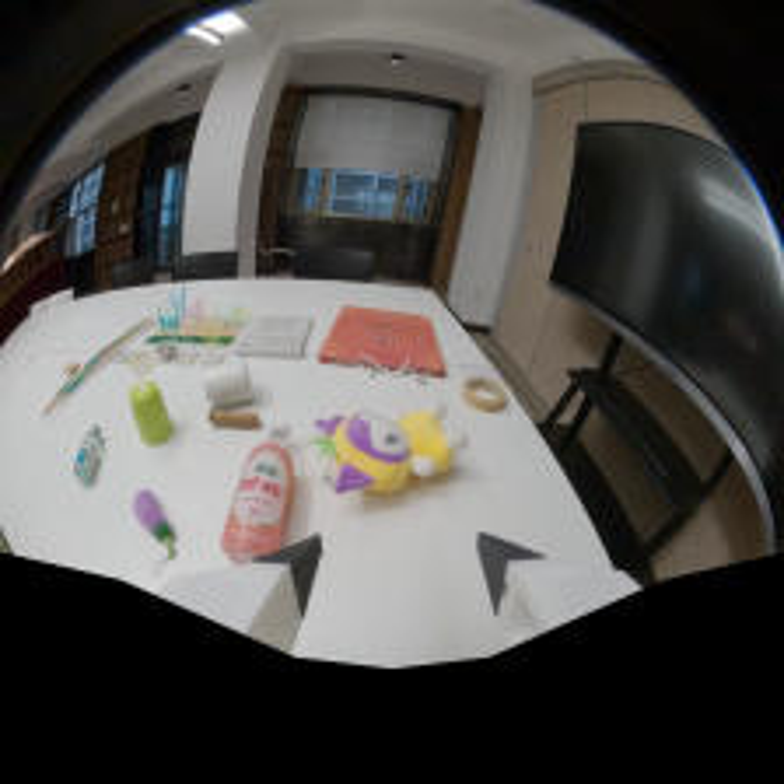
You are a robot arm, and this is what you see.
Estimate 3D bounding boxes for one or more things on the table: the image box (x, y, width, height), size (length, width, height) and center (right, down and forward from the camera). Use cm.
1. pink bottle: [220, 430, 74, 134]; [20.2, 6.3, 6.7]; [-15.0, 12.4, 34.0] cm
2. yellow purple plush toy: [315, 402, 154, 92]; [19.2, 12.7, 9.0]; [-0.3, 8.4, 41.8] cm

